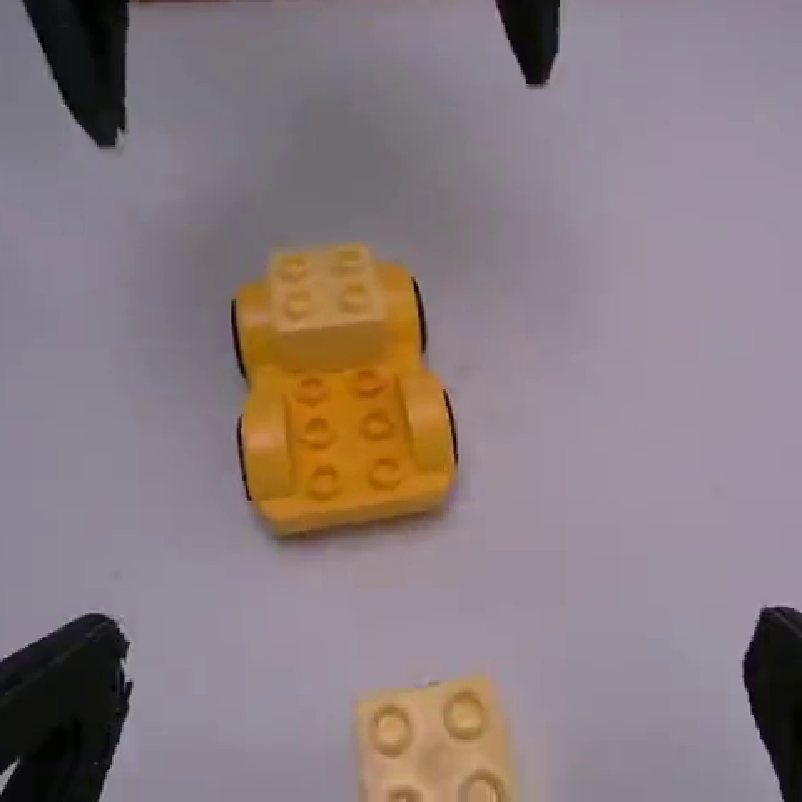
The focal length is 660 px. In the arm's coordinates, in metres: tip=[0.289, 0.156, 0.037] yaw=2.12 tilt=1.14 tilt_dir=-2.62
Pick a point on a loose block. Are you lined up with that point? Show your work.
Loose block: pixel (436, 742)
Where the gripper would land if lowered vertically: (428, 738)
Error right in the picture ≈ 0.002 m
Error up in the picture ≈ -0.001 m
Picture right, in the arm's axes = (cos(yaw), sin(yaw)) = (cos(2.12), sin(2.12)) = (-0.522, 0.853)
Picture up, in the arm's axes = (-sin(yaw), cos(yaw)) = (-0.853, -0.522)
Move = error right * picture right + error up * picture up = 0.002 * (-0.522, 0.853) + (-0.001) * (-0.853, -0.522) = (0.000, 0.002) m
Target = tip + move = (0.289, 0.156) + (0.000, 0.002) = (0.289, 0.158) m
Length of the move = sqrt(0.000^2 + 0.002^2) = 0.002 m
Lined up (within 0.02 m)? 0.002 < 0.02, so yes
